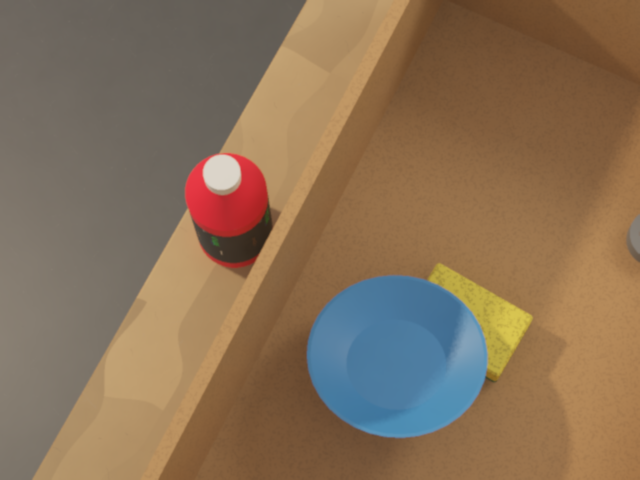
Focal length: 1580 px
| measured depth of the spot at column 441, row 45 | 148 cm |
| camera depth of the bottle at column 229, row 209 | 130 cm |
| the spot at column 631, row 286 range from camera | 141 cm |
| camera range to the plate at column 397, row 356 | 135 cm |
